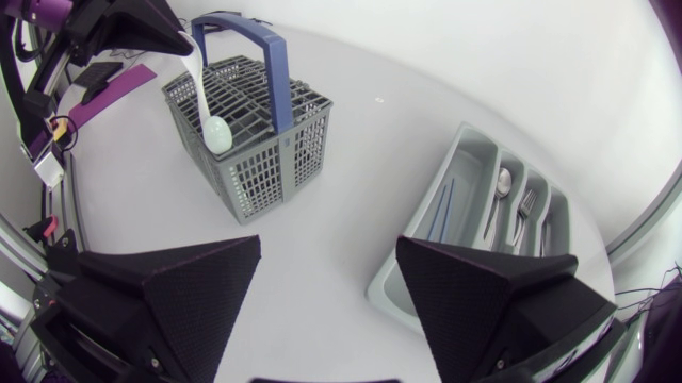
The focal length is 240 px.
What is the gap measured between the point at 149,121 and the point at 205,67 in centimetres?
22.8

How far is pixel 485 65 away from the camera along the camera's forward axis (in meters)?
0.519

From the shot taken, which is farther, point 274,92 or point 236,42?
point 236,42

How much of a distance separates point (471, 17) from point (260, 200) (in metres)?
0.673

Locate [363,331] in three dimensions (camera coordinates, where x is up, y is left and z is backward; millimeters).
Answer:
(-162, -35, -219)

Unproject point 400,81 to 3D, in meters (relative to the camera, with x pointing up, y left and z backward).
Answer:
(0.264, -0.185, -0.596)

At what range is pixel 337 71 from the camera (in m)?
0.590

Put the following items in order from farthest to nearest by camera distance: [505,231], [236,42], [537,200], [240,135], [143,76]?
[236,42], [143,76], [537,200], [505,231], [240,135]

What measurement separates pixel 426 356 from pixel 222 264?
0.252 metres

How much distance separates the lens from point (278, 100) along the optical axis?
0.656ft

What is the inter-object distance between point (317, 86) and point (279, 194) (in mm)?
328

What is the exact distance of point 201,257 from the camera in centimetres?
6.4

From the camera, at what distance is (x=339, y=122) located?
1.442ft

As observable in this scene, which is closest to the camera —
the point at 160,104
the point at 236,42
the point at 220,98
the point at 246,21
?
the point at 246,21

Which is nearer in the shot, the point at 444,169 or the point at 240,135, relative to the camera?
the point at 240,135

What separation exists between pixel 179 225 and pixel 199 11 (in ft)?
5.269

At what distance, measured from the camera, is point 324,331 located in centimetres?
21.7

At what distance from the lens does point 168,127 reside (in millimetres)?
398

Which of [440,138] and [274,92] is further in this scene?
[440,138]

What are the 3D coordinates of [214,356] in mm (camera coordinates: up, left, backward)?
(-64, 42, -62)

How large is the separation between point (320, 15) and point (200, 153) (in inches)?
29.99

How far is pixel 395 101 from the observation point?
518 mm

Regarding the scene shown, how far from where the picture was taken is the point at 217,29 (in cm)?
84.1
